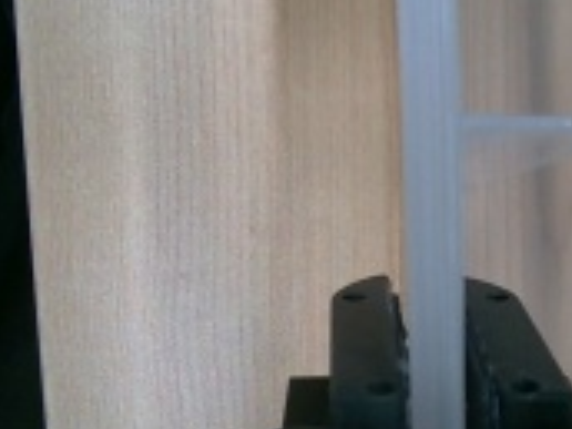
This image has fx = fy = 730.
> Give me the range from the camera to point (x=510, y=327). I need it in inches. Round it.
approximately 3 inches
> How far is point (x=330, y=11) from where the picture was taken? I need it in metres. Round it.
approximately 0.16 metres
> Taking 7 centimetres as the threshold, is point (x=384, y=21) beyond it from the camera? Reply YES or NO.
YES
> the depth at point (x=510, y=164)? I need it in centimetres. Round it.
approximately 16 centimetres
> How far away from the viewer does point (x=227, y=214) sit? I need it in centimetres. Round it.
approximately 17 centimetres
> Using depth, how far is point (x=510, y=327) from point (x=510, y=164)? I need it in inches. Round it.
approximately 3 inches
